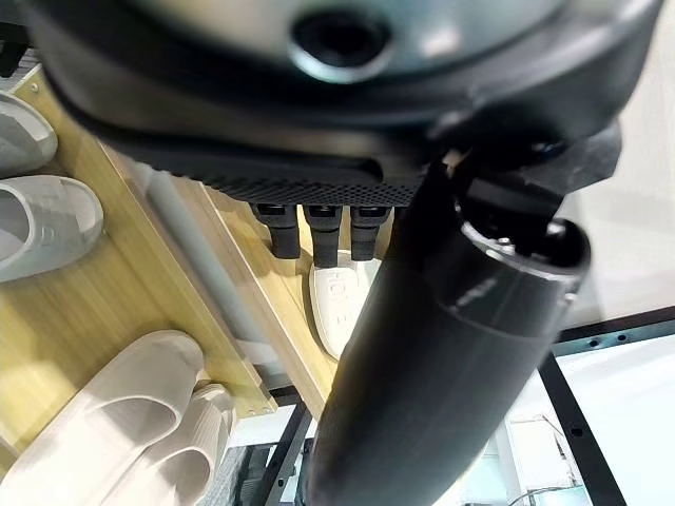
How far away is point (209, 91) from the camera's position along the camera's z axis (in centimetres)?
4.8

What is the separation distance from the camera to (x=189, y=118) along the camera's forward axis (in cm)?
5.2

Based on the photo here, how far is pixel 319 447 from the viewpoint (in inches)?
3.30

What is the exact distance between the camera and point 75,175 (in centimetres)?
37.3

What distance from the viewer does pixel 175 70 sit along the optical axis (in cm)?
4.6

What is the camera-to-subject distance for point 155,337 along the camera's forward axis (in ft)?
1.308

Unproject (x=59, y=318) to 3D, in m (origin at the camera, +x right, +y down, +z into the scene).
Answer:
(-0.327, 0.056, 0.354)

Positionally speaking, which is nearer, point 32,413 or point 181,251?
point 32,413

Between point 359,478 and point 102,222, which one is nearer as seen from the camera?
point 359,478

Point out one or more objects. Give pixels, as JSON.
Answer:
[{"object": "single white slipper", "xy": [340, 298]}]

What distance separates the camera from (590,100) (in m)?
0.049

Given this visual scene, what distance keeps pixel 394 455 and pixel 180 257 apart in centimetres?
42.3

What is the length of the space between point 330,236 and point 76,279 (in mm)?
386

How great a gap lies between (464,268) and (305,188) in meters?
0.041

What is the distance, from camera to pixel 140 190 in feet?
1.235

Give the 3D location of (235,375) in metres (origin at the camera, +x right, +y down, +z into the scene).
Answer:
(-0.179, 0.163, 0.486)

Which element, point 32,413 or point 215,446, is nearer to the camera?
point 32,413

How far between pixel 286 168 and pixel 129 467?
1.475ft
